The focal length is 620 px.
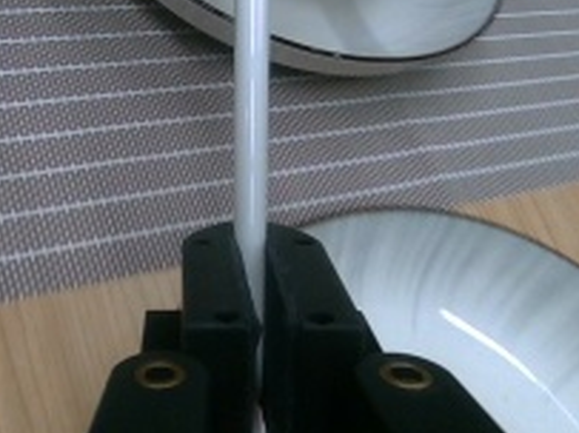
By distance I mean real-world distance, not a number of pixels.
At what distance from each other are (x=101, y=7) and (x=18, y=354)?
12.9 cm

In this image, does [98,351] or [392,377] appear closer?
[392,377]

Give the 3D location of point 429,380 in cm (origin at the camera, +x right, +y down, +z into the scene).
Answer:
(1.6, 1.9, 7.4)

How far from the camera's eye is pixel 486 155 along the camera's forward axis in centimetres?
26.1

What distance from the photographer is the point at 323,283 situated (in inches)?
3.46

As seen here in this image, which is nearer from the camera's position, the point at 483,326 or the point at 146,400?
the point at 146,400

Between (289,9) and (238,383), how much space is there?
194mm

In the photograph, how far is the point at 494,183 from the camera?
0.255 meters

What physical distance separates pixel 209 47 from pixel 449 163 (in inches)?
3.96

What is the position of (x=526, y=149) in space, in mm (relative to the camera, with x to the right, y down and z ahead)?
(94, -27, 273)

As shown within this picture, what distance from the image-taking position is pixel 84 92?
19.6cm

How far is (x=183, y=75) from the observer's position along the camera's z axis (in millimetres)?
217

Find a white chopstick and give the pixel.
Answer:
(246, 81)

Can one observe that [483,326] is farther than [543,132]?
No

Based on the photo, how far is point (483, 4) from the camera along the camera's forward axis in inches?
10.21

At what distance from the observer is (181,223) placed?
188mm

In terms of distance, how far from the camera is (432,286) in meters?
0.182
